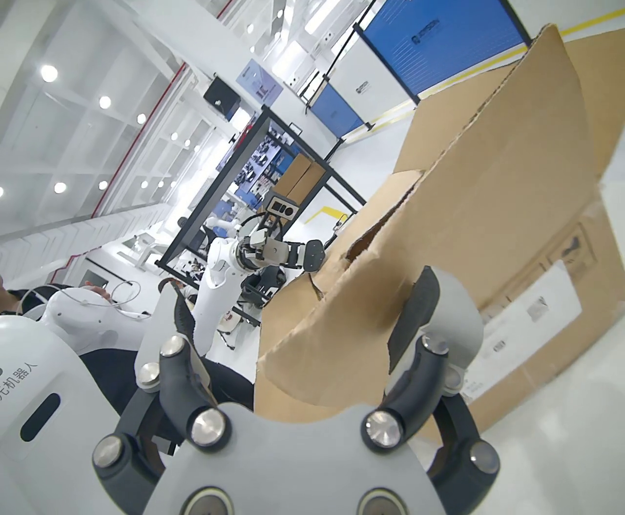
In this picture, how far from the camera is the spot at (525, 19)?
1) 2.82 m 2) 1.37 m 3) 5.80 m 4) 11.92 m
Answer:
2) 1.37 m
If you stretched a string from the spot at (455, 417) straight to the spot at (418, 21), how long would it be?
1) 1.39 m 2) 2.89 m
Answer:
2) 2.89 m
Depth of the spot at (241, 154) from the viewer?
1) 1.95 m 2) 8.70 m 3) 0.92 m 4) 4.12 m
Answer:
3) 0.92 m
Calculate the distance from the spot at (241, 154) to the spot at (158, 15).
1) 4.17 m 2) 7.33 m
Answer:
1) 4.17 m
How far apart are the spot at (105, 119) and the spot at (115, 107) in real space, point to point?
1) 0.19 m 2) 0.43 m 3) 0.66 m 4) 0.28 m
Answer:
4) 0.28 m
